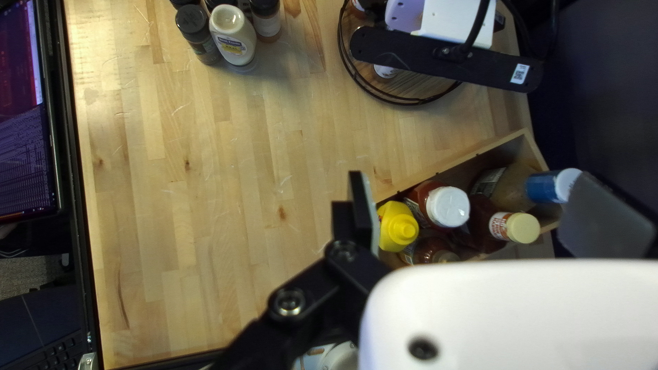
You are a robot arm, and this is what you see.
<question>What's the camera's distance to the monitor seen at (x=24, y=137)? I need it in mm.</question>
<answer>581 mm.</answer>
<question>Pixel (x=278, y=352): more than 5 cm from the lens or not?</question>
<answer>Yes.</answer>
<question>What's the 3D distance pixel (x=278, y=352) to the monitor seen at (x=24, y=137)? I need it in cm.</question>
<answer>69 cm.</answer>
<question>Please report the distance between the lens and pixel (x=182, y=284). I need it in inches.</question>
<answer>23 in.</answer>
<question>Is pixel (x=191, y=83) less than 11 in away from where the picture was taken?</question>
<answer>No.</answer>
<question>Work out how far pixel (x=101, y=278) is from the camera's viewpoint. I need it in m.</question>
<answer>0.57 m.</answer>
